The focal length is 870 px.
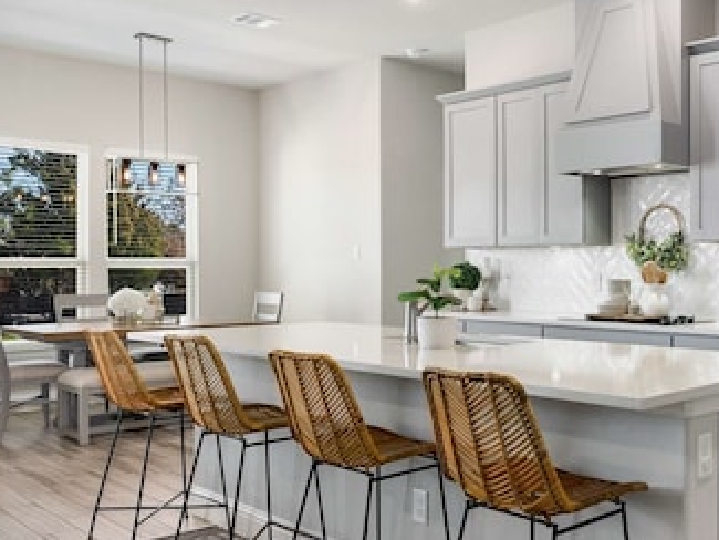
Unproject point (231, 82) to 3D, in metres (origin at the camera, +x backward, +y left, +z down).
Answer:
(-8.84, 1.24, -1.85)

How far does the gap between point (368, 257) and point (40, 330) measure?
107 inches

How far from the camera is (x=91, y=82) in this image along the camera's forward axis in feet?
26.8

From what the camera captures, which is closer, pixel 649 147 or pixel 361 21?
pixel 649 147

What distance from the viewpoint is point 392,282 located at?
7.60m

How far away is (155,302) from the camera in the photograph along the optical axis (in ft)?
23.5

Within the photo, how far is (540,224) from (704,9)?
166cm

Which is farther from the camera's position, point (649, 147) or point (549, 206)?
point (549, 206)

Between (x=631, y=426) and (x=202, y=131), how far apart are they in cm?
703

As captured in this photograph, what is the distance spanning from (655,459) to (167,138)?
701 cm

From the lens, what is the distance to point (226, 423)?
3364 mm

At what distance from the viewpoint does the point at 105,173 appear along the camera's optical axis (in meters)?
8.23

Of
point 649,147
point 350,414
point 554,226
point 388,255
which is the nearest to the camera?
point 350,414

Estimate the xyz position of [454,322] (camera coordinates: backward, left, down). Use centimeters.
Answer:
(-334, -37, 20)

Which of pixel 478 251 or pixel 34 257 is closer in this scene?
pixel 478 251

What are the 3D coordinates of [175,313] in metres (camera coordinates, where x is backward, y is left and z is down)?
(-8.79, 1.77, 0.43)

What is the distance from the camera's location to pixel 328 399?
2.74 metres

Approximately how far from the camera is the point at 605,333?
483 centimetres

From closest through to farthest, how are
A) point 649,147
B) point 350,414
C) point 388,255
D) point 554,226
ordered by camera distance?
1. point 350,414
2. point 649,147
3. point 554,226
4. point 388,255

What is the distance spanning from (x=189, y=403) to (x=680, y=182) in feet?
10.4

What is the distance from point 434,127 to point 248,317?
2888 mm

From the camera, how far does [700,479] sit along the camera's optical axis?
90.0 inches

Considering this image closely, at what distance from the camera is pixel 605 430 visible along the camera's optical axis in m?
2.48
